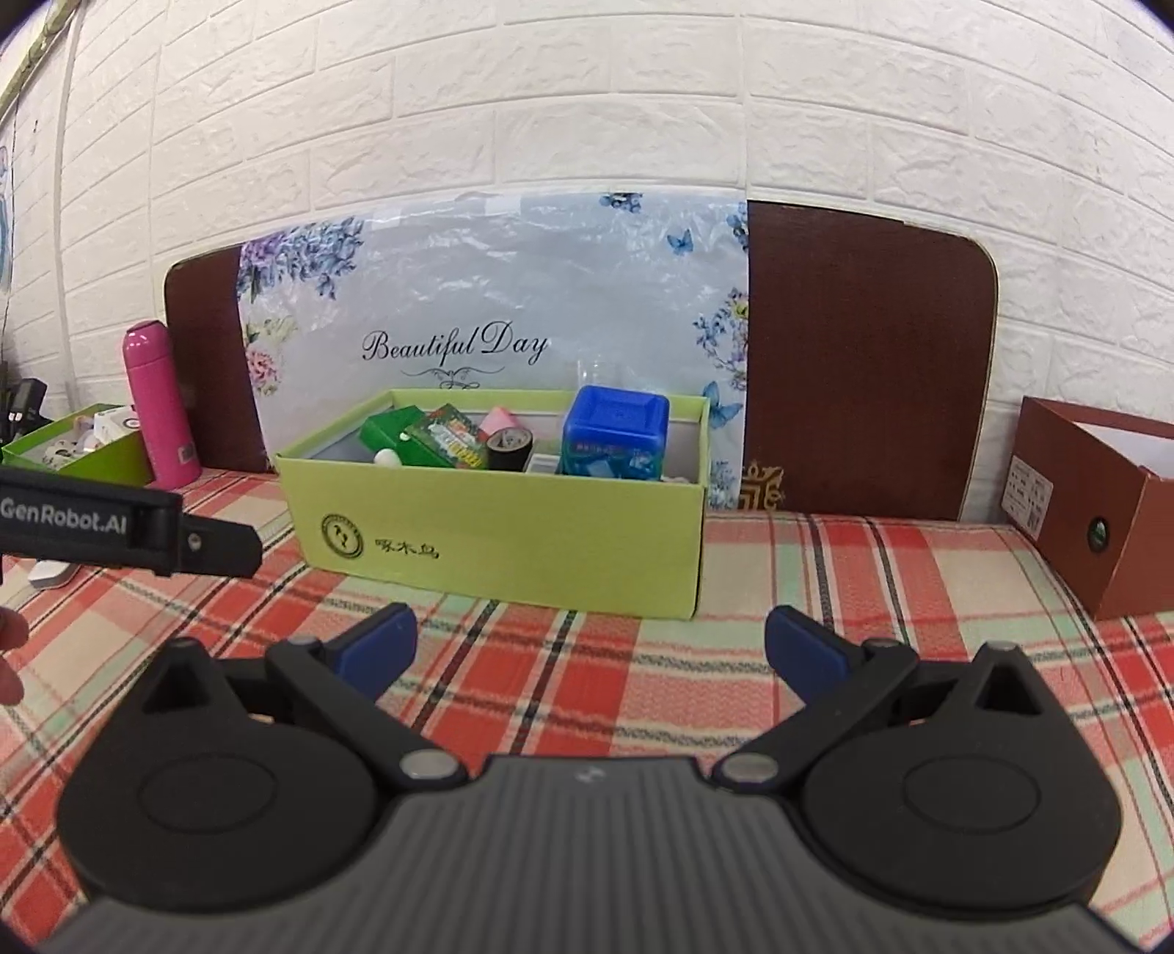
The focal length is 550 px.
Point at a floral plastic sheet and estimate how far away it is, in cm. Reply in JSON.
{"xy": [625, 289], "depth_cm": 39.4}
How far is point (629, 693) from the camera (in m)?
0.263
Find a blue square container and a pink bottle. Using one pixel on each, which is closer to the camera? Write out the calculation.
Blue square container: at (613, 432), depth: about 28.3 cm
Pink bottle: at (169, 442), depth: about 49.6 cm
Compare the depths: 28.3 < 49.6
Answer: blue square container
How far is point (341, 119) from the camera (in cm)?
39.7
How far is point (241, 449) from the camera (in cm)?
54.0
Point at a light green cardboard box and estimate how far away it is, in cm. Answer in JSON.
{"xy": [560, 541], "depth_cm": 29.9}
